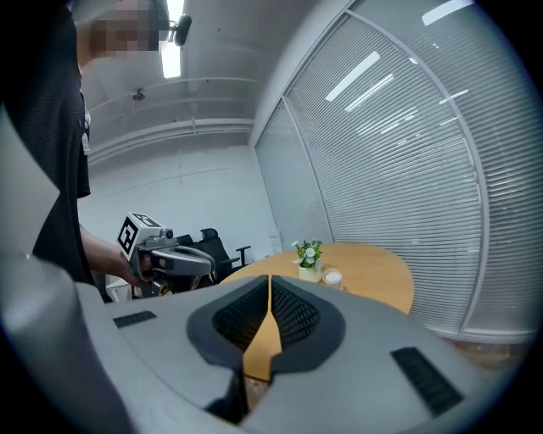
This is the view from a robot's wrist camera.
The spot at (230, 153) is farther from the camera than the spot at (318, 184) by 1.09 metres.
Of the spot at (228, 165) and the spot at (320, 125), the one nearer the lens is the spot at (320, 125).
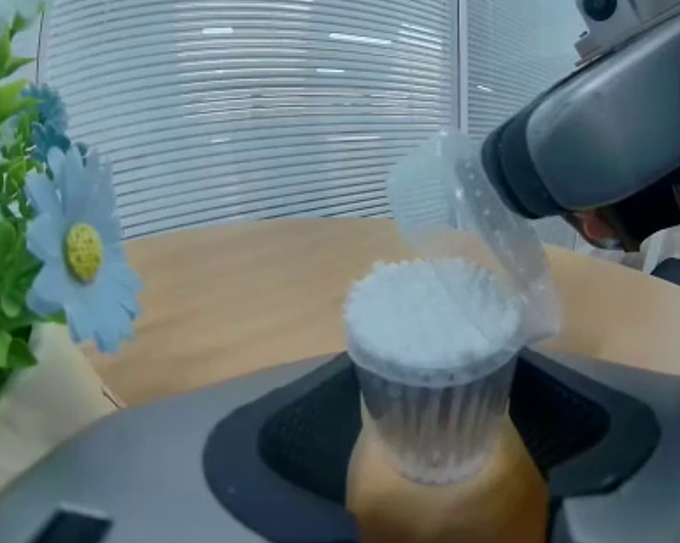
The spot at (211, 105) is farther from the camera than the spot at (440, 458) by 0.40 metres.
Of the spot at (474, 377) and the spot at (337, 20), the one nearer the lens is the spot at (474, 377).
